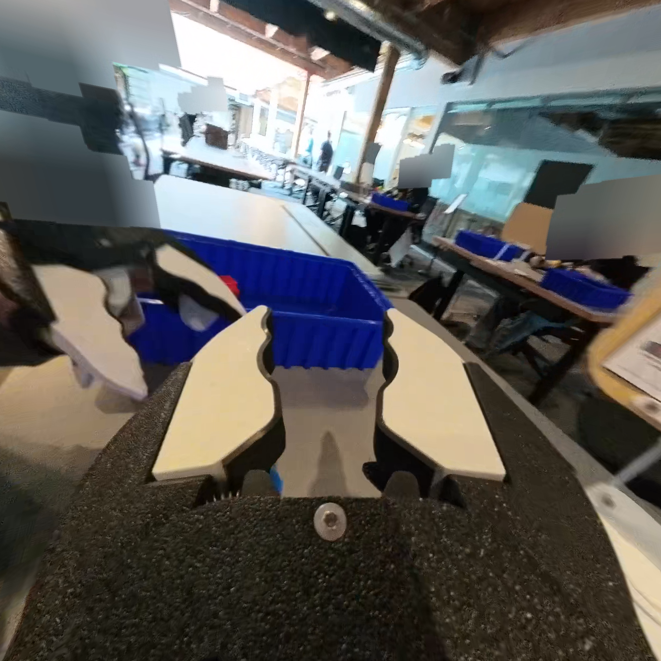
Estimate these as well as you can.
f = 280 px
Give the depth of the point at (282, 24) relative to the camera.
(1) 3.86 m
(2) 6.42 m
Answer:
(1) 3.86 m
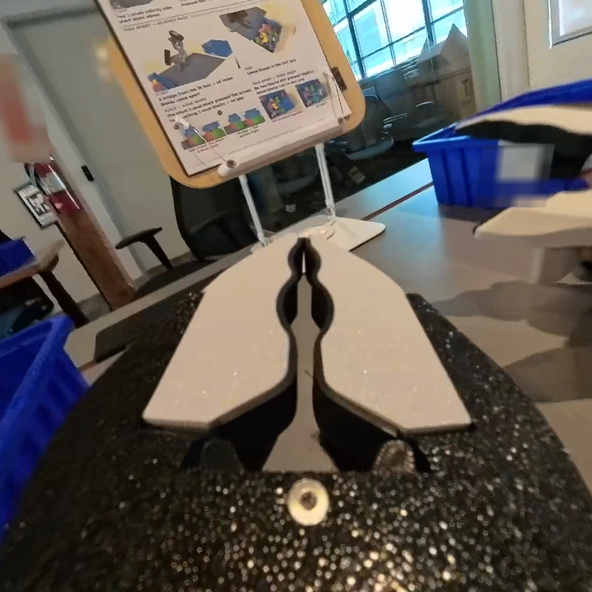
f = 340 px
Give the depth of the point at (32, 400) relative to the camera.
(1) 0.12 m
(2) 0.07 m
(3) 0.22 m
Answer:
(3) 0.22 m
